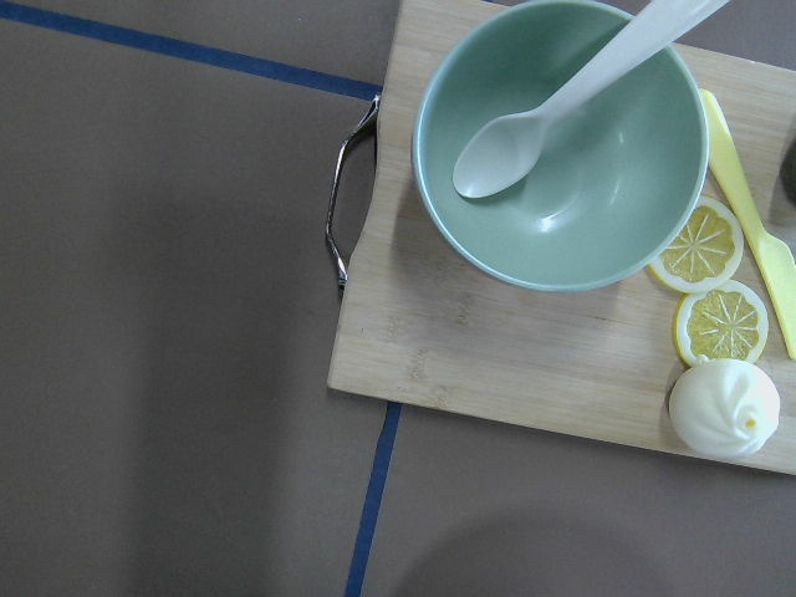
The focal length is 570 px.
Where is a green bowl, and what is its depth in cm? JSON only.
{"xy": [610, 195], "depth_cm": 30.7}
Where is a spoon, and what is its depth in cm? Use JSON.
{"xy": [504, 149], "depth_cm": 30.2}
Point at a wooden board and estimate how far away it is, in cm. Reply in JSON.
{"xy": [435, 335], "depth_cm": 34.2}
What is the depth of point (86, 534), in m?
0.350
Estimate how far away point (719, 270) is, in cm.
34.8
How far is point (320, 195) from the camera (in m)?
0.345
